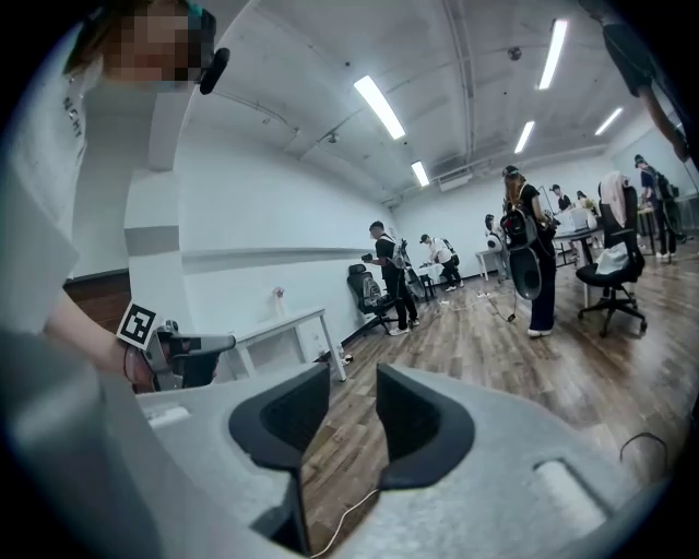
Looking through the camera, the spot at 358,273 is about 116.4 inches away.
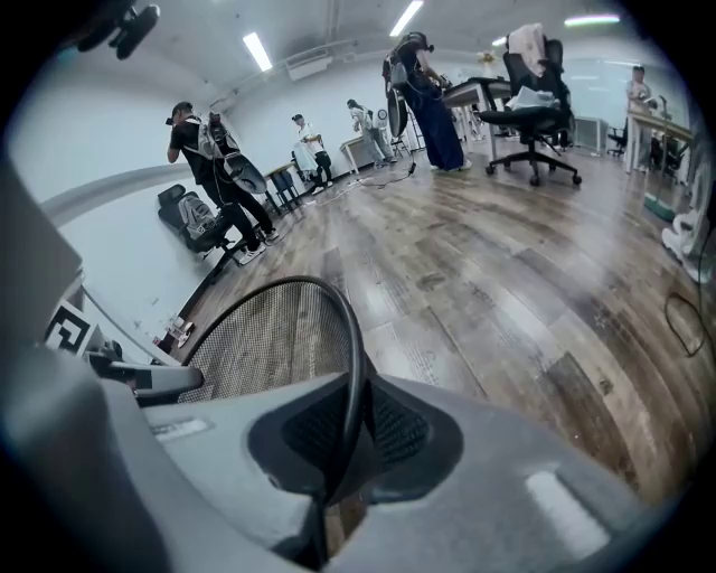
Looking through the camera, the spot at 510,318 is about 11.3 inches away.
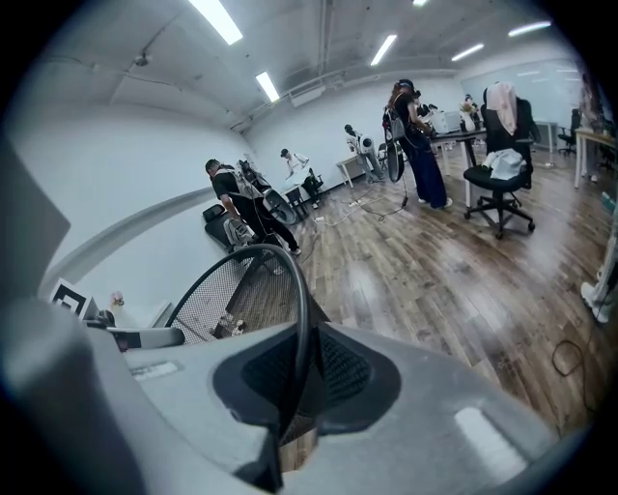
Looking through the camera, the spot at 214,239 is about 72.8 inches away.
